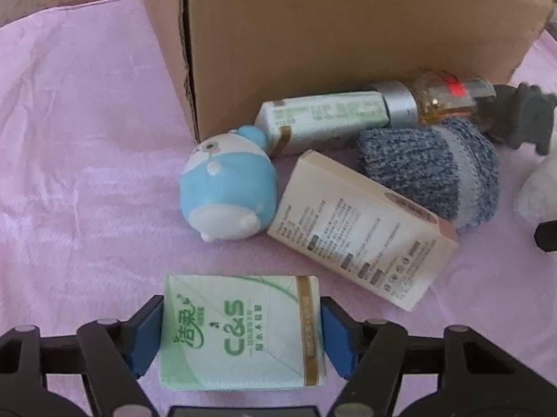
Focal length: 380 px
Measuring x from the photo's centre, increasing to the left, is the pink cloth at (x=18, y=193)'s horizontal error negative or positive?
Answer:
Positive.
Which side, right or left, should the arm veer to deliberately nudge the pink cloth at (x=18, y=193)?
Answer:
Left.
